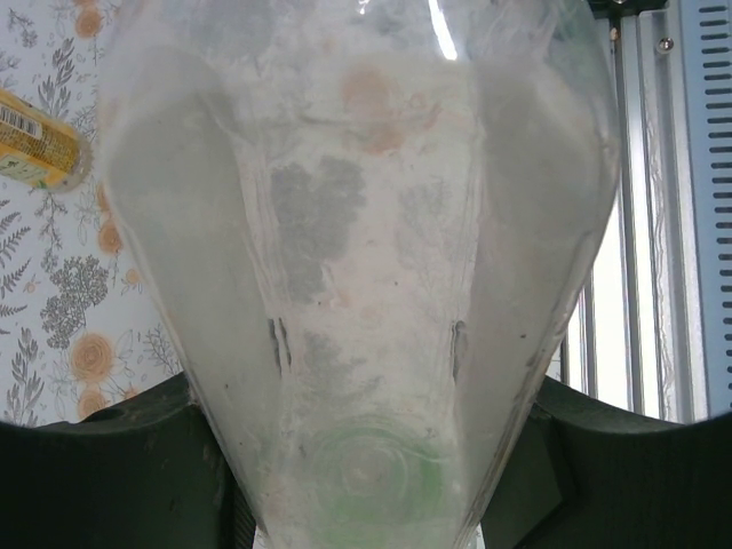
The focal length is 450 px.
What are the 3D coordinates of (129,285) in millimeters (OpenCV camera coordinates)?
(-200, 9, 384)

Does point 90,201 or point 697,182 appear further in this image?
point 90,201

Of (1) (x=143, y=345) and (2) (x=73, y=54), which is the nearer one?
(1) (x=143, y=345)

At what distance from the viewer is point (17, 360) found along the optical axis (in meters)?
0.393

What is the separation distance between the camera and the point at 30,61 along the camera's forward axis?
1.427 feet

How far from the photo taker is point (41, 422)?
38.1 cm

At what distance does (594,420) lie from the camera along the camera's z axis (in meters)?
0.069

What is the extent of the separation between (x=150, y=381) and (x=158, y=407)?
1.083 ft

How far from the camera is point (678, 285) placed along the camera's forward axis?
1.024 ft

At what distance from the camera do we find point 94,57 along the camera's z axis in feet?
1.387

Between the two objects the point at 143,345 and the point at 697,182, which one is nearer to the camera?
the point at 697,182

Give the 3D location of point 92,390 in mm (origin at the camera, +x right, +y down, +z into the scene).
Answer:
(-229, 98, 377)

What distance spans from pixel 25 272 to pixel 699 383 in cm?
55.1

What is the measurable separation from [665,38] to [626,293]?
0.645ft

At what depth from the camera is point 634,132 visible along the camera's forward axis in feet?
1.086

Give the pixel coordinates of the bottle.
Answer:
[366,263]

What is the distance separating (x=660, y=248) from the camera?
0.317m
